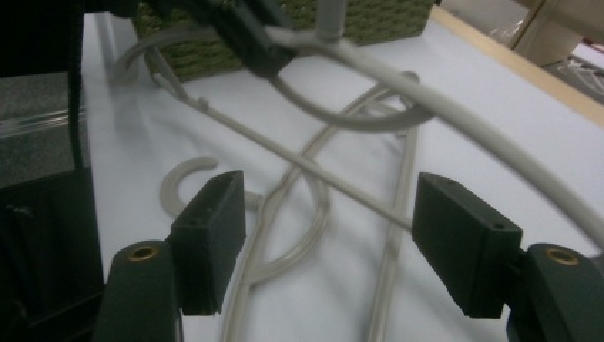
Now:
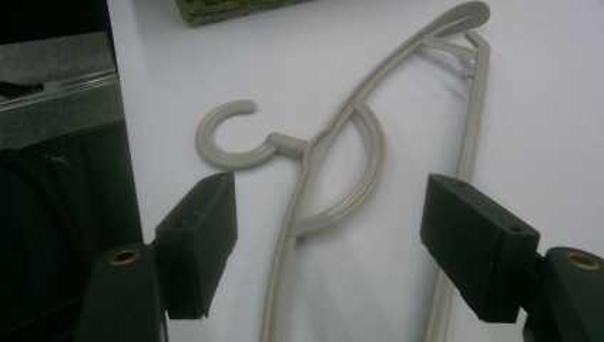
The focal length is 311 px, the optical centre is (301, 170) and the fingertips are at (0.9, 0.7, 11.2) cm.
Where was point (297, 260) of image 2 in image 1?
[249, 307]
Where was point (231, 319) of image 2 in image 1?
out of view
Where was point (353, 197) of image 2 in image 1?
[302, 245]
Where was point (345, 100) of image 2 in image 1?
[298, 155]
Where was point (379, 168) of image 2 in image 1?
[324, 220]
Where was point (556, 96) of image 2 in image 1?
[474, 151]
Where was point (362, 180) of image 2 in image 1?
[309, 230]
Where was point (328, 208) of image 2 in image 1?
[280, 256]
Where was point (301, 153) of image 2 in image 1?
[256, 206]
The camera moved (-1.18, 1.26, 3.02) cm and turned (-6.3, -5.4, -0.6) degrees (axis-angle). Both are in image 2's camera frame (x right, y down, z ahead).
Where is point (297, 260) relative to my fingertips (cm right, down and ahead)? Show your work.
Same point in image 1: (249, 307)
Lens distortion: small
Without the rotation = (249, 307) rotated by (6.3, 5.4, 0.6) degrees = (279, 266)
Disparity in x = 279 - 297 = -18 px
Pixels from centre = 279 - 301 = -22 px
Depth = (focal length · move right - pixels from centre · move ahead) / disparity = (311 · (-1.18) - (-22) · 3.02) / (-18) = (-366.98 - (-66.44)) / (-18) = -300.54 / (-18) = 16.7 cm
Right of the camera = (x - centre x) · depth / focal length = (297 - 301) · 16.7 / 311 = -0.2 cm
Down from the camera = (y - centre y) · depth / focal length = (260 - 170) · 16.7 / 311 = 4.8 cm
Offset = (right, down, depth) - fingertips = (-0.2, 4.8, 16.7) - (0.9, 0.7, 11.2) = (-1.1, 4.1, 5.5) cm
Between the fingers? no
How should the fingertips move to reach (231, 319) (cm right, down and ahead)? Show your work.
Same point in image 1: out of view, so can't triangulate
Estimated depth ≈ 15.9 cm
Right of the camera = (x - centre x) · depth / focal length = (231 - 301) · 15.9 / 311 = -3.6 cm
Down from the camera = (y - centre y) · depth / focal length = (319 - 170) · 15.9 / 311 = 7.6 cm
Offset = (right, down, depth) - fingertips = (-3.6, 7.6, 15.9) - (0.9, 0.7, 11.2) = (-4.5, 6.9, 4.7) cm
Between the fingers? no
